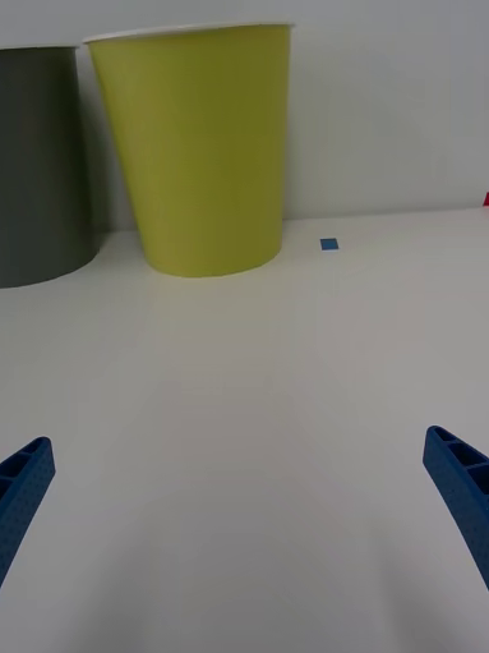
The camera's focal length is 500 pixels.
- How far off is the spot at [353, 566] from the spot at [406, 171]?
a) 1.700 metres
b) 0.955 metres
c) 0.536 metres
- c)
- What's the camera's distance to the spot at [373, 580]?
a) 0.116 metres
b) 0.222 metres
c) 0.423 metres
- b)
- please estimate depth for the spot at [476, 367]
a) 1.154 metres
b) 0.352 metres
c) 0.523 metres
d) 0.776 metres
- b)
